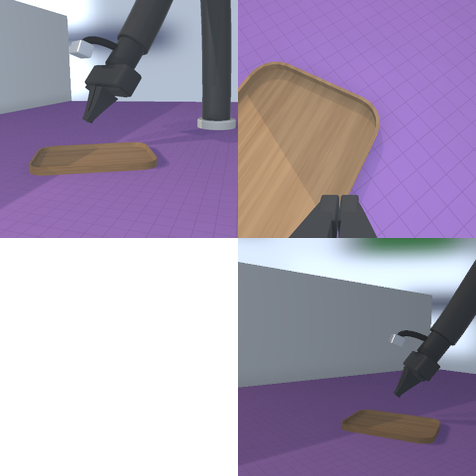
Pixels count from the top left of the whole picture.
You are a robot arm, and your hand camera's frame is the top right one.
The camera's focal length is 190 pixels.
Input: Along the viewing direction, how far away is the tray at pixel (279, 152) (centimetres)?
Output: It's 16.4cm away.
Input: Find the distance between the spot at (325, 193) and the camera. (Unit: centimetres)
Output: The camera is 15.3cm from the spot at (325, 193).
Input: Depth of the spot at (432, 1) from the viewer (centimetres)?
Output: The spot at (432, 1) sits about 23.7cm away.
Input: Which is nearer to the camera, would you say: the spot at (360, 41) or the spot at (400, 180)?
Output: That would be the spot at (400, 180).
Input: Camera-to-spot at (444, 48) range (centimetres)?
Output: Roughly 21.1cm.
